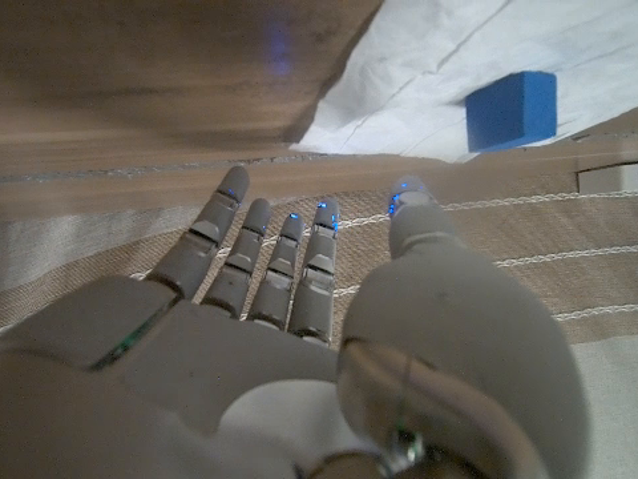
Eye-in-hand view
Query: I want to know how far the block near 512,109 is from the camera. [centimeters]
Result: 13.3
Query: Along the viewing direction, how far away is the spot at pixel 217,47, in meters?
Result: 0.092
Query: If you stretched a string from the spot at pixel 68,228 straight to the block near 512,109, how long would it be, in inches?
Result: 21.8
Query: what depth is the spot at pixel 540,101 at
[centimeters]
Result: 13.4
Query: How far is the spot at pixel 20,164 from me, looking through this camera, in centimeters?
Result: 16.9
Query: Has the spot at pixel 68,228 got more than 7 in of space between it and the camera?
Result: yes
